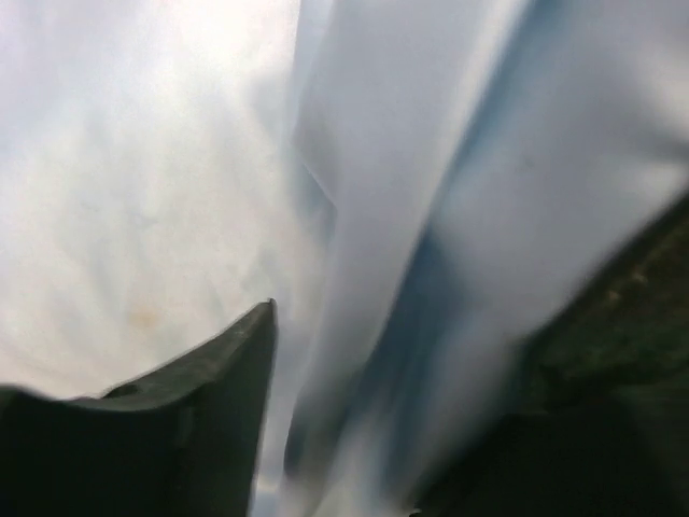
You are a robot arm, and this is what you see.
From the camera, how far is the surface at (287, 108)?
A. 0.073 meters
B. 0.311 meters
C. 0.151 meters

C.

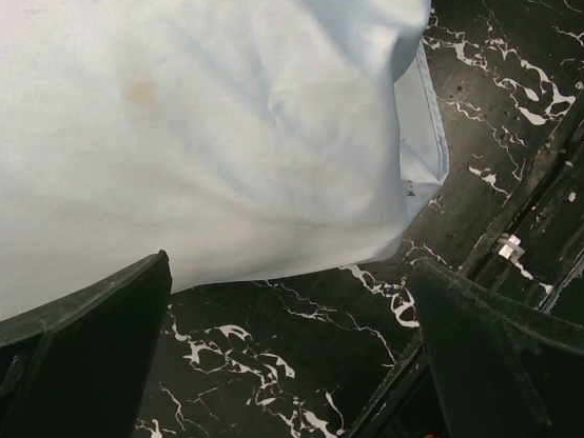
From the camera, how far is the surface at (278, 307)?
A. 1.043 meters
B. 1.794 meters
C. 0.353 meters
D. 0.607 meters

C.

